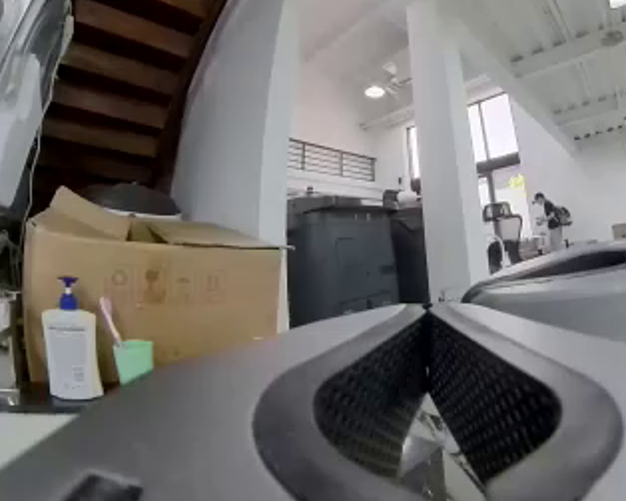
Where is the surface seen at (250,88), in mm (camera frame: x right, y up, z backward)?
(-301, 649, -1191)

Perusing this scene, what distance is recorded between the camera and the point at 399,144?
4.128 meters

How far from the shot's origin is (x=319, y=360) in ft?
0.264

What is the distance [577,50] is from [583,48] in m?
0.065

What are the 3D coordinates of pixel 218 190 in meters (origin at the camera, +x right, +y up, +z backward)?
(-0.437, 0.253, -1.421)

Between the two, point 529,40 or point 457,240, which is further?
point 529,40

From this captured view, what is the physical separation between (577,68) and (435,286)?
3176 millimetres

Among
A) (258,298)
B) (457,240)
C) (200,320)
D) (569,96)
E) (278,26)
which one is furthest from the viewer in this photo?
(569,96)

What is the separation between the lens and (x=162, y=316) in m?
0.648

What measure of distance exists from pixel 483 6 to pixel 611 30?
3.871 ft

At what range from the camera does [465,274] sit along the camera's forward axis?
1302 mm

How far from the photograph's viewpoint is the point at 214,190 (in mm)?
1487

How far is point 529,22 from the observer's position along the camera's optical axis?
1.620 m

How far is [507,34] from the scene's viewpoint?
1852mm

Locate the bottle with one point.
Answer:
(70, 352)

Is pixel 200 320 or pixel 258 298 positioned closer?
pixel 200 320

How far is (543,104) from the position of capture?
2.811 meters

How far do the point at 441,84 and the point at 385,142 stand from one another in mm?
3054
